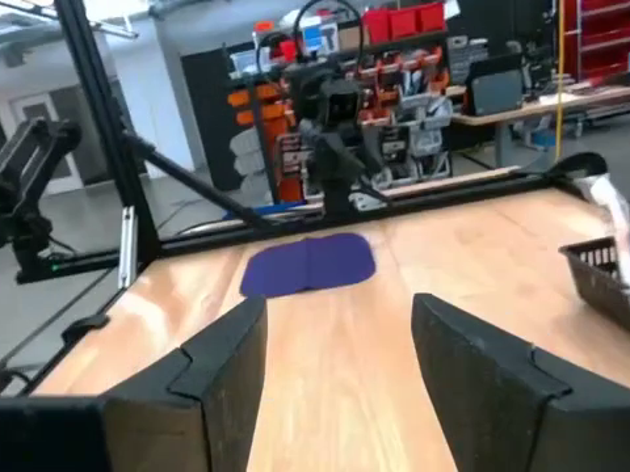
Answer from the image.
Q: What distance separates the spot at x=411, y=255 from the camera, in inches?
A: About 23.3 inches
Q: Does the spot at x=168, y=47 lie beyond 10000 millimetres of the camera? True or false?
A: False
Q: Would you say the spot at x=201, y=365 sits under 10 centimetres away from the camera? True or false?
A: True
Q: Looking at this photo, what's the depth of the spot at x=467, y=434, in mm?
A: About 80 millimetres
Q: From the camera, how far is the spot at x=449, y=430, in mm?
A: About 87 millimetres
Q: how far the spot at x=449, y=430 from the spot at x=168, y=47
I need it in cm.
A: About 565.6 centimetres
